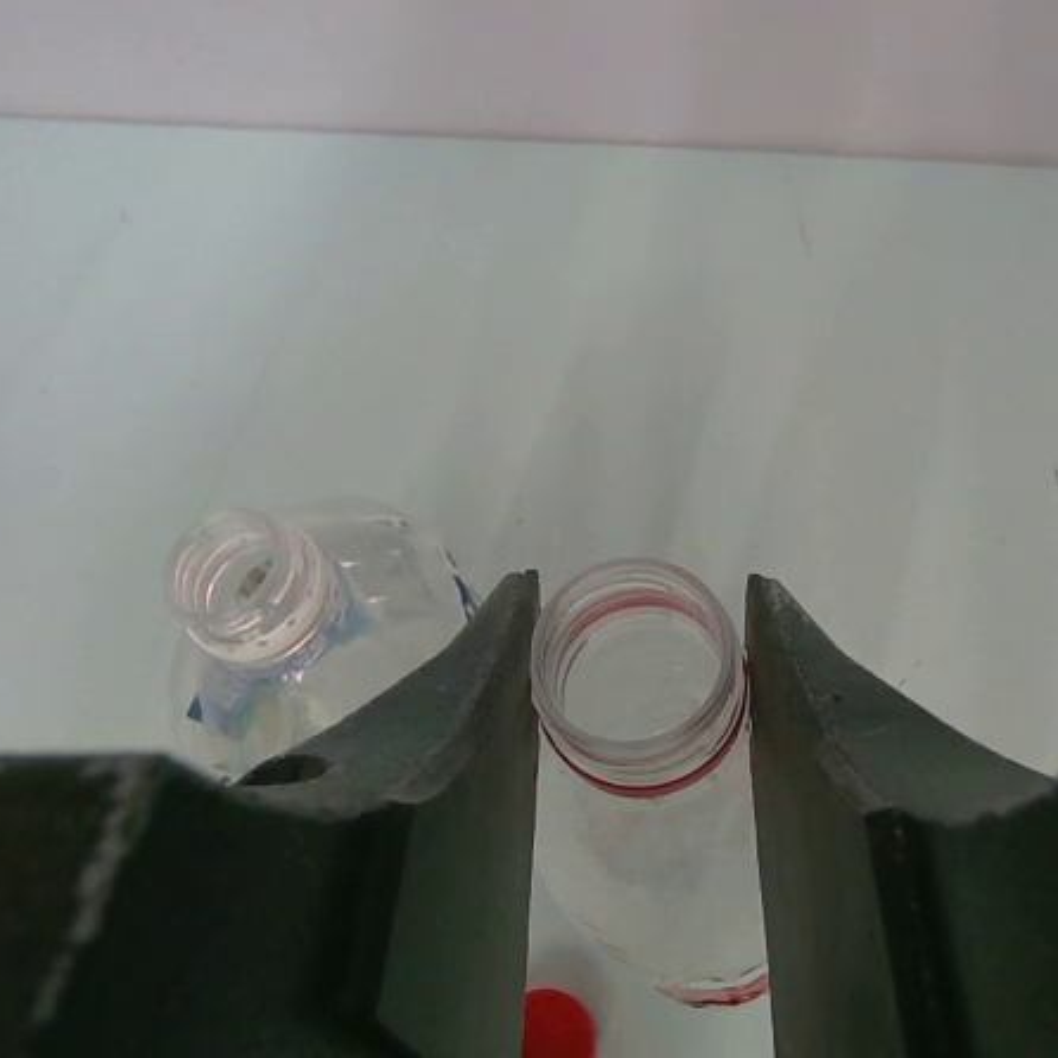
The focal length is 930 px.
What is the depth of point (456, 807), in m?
0.084
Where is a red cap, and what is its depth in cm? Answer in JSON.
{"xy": [558, 1023], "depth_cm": 29.6}
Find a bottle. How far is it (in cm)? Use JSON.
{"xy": [309, 606], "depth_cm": 19.0}
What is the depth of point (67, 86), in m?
0.579
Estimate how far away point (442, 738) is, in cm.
8.5
